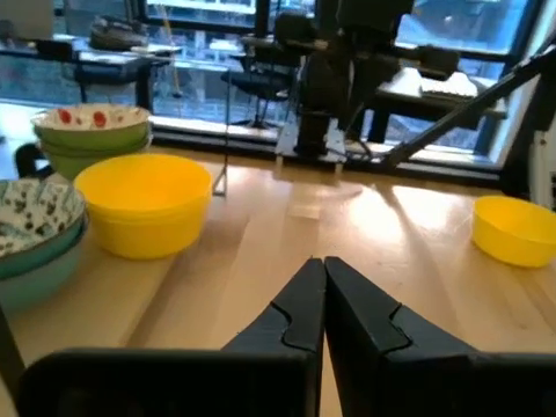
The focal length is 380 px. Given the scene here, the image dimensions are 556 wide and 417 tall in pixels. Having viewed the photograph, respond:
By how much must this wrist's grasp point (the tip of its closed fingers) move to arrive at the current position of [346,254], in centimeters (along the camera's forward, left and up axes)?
(33.9, -7.2, -3.5)

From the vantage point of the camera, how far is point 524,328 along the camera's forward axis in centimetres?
36.3

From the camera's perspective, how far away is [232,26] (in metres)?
2.938

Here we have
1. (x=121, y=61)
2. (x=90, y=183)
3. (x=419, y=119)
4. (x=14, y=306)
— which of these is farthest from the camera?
(x=121, y=61)

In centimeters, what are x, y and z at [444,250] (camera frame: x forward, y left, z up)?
(47.4, -21.1, -5.4)

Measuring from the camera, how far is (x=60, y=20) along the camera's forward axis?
2.792 meters

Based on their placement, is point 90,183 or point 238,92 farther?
point 238,92

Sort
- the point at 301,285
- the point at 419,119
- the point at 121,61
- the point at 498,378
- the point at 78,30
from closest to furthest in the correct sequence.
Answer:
the point at 498,378
the point at 301,285
the point at 419,119
the point at 121,61
the point at 78,30

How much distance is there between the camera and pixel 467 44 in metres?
2.873

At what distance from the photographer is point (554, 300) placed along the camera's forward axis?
40.5cm

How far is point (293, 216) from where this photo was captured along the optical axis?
1.703 ft

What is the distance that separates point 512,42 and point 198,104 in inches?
95.80

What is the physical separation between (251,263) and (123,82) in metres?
2.397

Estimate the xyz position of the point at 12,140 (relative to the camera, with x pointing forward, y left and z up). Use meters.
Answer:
(2.624, 1.870, 0.476)

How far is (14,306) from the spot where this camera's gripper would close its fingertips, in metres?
0.226

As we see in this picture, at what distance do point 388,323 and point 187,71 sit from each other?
10.621 feet

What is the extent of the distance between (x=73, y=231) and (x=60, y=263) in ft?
0.074

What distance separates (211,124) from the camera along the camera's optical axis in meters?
0.780

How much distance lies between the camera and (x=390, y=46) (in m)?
0.376

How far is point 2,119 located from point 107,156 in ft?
10.716

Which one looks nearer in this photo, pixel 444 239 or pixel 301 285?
pixel 301 285

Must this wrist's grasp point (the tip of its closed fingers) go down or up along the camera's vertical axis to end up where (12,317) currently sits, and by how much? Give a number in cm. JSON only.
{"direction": "down", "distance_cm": 5.7}

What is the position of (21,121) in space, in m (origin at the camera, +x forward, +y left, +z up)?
(2.921, 2.007, 0.684)

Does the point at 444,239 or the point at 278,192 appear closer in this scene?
the point at 444,239

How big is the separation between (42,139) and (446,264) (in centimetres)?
46.6

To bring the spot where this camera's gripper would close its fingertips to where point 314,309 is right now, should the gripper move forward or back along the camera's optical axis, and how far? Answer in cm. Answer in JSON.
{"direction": "back", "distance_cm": 3.7}

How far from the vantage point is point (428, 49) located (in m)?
0.368
